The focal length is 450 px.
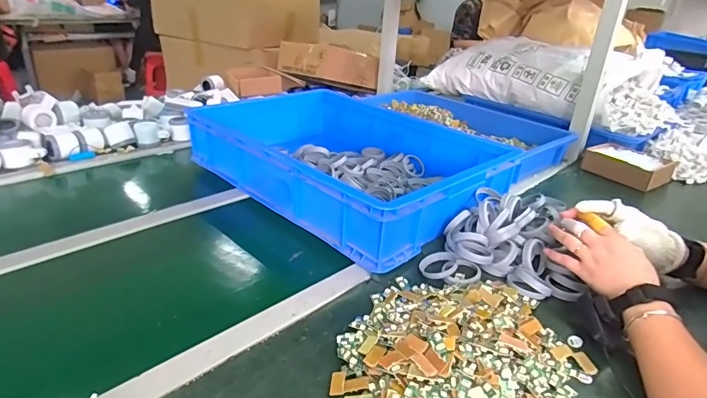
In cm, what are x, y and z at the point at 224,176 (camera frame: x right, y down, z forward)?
(-27.2, -4.8, 95.3)

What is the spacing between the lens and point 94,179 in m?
1.011

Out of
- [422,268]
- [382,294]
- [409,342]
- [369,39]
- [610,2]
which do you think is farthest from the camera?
[369,39]

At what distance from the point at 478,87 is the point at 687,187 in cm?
60.4

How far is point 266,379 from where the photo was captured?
1.633ft

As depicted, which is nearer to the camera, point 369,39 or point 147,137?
point 147,137

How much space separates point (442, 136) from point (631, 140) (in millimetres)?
518

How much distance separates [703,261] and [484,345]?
38.2 centimetres

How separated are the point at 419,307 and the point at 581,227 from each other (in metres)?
0.258

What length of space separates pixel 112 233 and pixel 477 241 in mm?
588

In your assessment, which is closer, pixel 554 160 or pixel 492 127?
pixel 554 160

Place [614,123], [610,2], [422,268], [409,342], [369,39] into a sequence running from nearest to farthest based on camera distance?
[409,342], [422,268], [610,2], [614,123], [369,39]

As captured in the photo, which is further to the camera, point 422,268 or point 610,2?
point 610,2

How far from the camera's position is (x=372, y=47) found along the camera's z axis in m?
2.033

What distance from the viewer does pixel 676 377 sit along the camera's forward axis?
1.504 feet

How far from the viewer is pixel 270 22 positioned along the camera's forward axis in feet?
5.672

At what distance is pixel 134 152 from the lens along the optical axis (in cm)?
104.5

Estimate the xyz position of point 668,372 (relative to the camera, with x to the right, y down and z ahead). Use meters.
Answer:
(0.325, 0.179, 0.467)

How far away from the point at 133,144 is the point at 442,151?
70.7cm

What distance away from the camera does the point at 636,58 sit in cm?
121.1

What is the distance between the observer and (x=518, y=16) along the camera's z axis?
1653mm

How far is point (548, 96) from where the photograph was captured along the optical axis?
1.228 m

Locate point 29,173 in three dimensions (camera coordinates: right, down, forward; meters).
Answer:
(-0.644, -0.051, 0.898)
